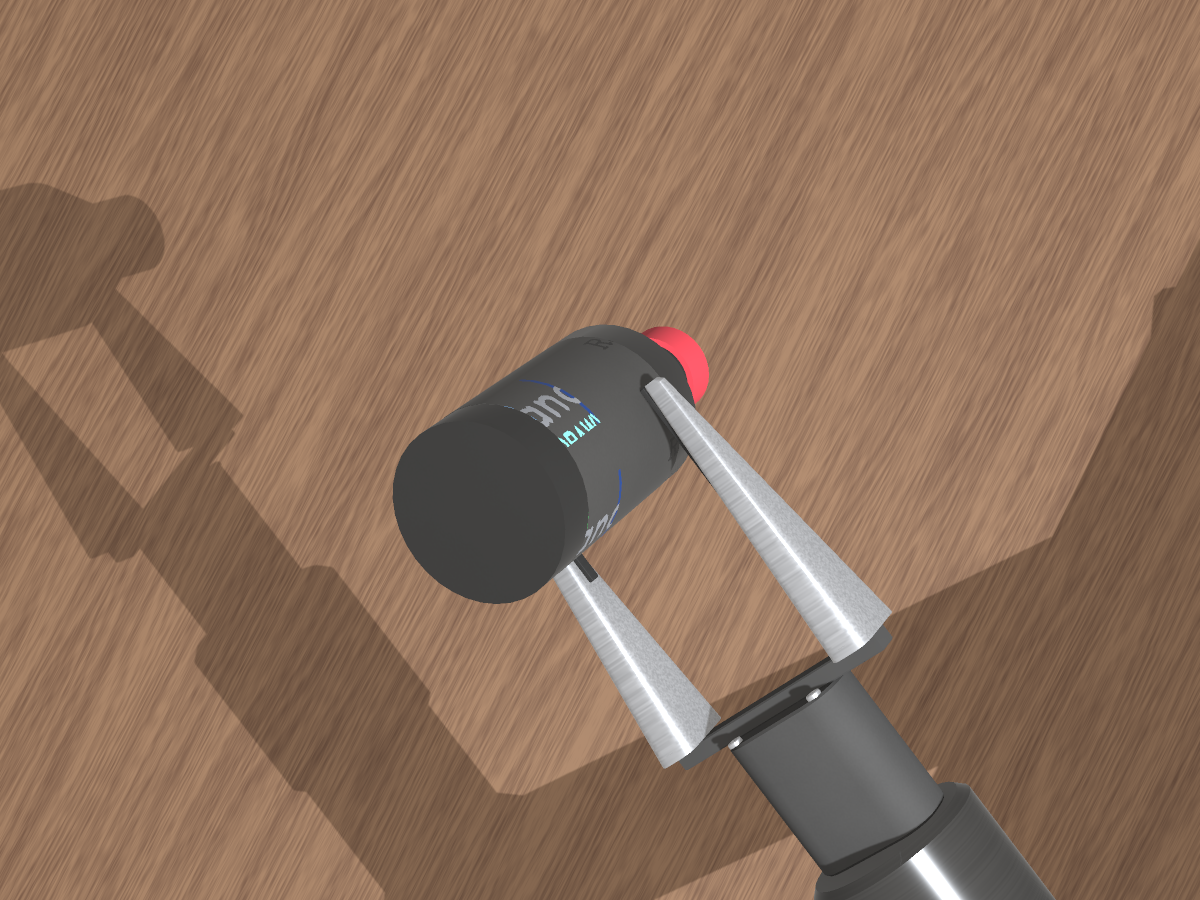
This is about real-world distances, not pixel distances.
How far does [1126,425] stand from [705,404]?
0.308m

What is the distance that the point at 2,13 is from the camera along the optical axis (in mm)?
1658

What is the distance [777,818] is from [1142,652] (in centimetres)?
29.1

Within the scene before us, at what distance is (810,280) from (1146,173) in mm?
261

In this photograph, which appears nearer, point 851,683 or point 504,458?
point 504,458

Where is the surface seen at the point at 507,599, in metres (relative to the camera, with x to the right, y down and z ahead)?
(-0.027, 0.043, 0.646)

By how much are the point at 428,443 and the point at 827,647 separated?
135 mm

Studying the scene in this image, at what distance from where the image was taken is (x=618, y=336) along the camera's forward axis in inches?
27.51

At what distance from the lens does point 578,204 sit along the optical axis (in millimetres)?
1646

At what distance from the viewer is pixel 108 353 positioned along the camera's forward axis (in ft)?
5.371

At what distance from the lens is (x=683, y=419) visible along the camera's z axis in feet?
2.210

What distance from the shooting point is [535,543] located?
2.084 feet

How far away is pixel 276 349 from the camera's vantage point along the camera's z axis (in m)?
1.637

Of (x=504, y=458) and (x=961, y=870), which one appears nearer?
(x=504, y=458)

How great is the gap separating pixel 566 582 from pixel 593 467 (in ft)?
0.250

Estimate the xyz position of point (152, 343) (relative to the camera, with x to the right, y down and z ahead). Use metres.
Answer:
(-0.328, -0.078, 1.638)

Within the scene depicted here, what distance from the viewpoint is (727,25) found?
5.437 ft

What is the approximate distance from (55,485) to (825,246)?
590 mm

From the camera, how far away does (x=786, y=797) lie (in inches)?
27.28

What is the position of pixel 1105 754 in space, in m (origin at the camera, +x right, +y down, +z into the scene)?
(0.365, 0.220, 1.614)
